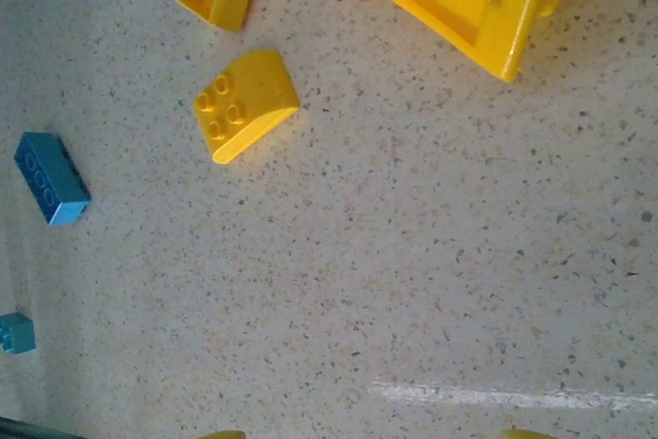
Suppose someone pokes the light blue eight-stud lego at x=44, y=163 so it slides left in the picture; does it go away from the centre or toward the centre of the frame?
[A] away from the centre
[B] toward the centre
[A] away from the centre
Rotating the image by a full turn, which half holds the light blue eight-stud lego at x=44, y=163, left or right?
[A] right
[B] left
[B] left
